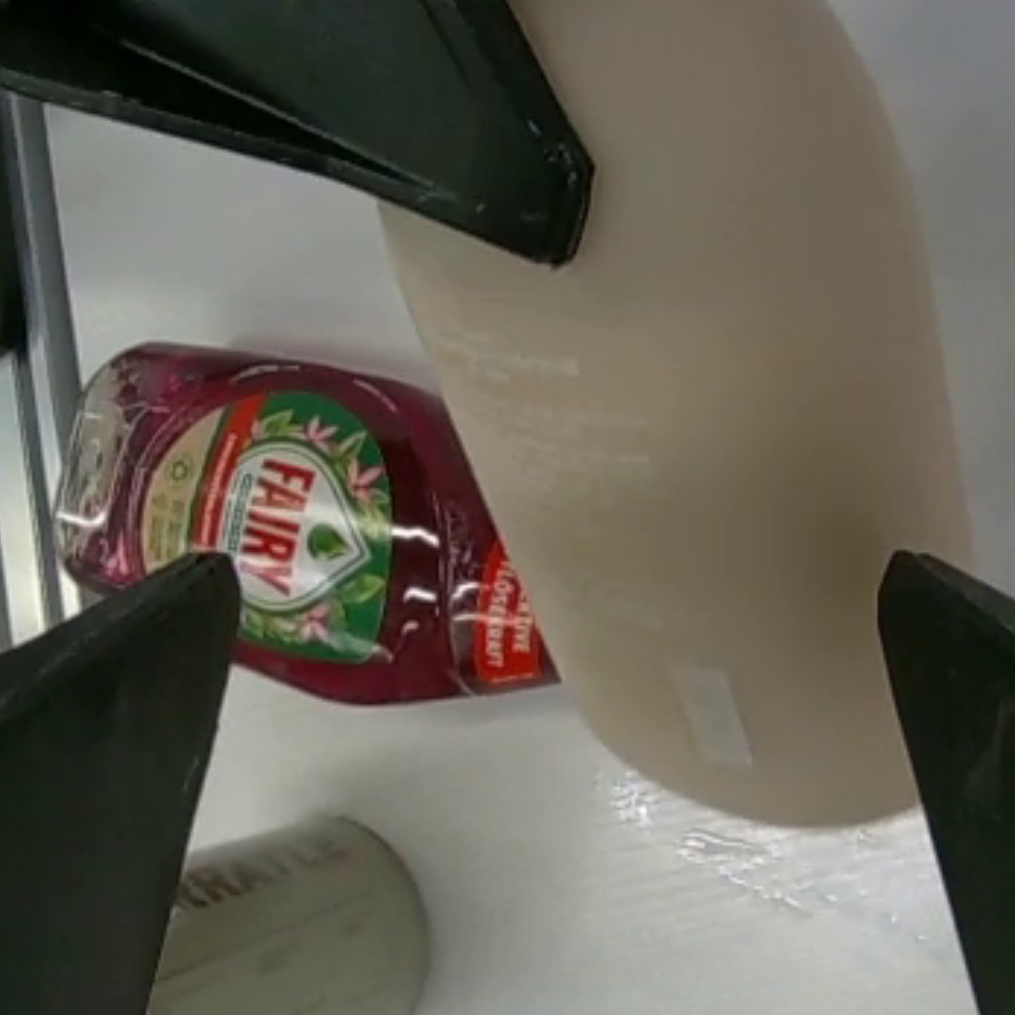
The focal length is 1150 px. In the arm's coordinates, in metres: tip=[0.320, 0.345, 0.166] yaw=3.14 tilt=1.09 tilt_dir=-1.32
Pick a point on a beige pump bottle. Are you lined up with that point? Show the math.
Beige pump bottle: at (703, 410)
Going straight down, the gripper lands at: (614, 583)
Gap right in the image: about 0.020 m
Gap up in the image: about 0.021 m
Image right, in the arm's axes = (cos(yaw), sin(yaw)) = (cos(3.14), sin(3.14)) = (-1.000, 0.002)
Image up, in the arm's axes = (-sin(yaw), cos(yaw)) = (-0.002, -1.000)
Move = gap right * image right + gap up * image up = 0.020 * (-1.000, 0.002) + 0.021 * (-0.002, -1.000) = (-0.020, -0.021) m
New position = tip + move = (0.320, 0.345) + (-0.020, -0.021) = (0.300, 0.324) m
Length of the move = sqrt((-0.020)^2 + (-0.021)^2) = 0.029 m
Lined up (within 0.02 m)? 0.029 >= 0.02, so no
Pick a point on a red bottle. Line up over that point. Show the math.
Red bottle: at (317, 475)
Going straight down, the gripper lands at: (614, 583)
Gap right in the image: about -0.127 m
Gap up in the image: about 0.034 m
Image right, in the arm's axes = (cos(yaw), sin(yaw)) = (cos(3.14), sin(3.14)) = (-1.000, 0.002)
Image up, in the arm's axes = (-sin(yaw), cos(yaw)) = (-0.002, -1.000)
Move = gap right * image right + gap up * image up = -0.127 * (-1.000, 0.002) + 0.034 * (-0.002, -1.000) = (0.127, -0.034) m
New position = tip + move = (0.320, 0.345) + (0.127, -0.034) = (0.447, 0.311) m
Length of the move = sqrt(0.127^2 + (-0.034)^2) = 0.131 m
Lined up before moving (within 0.02 m)? 0.131 >= 0.02, so no
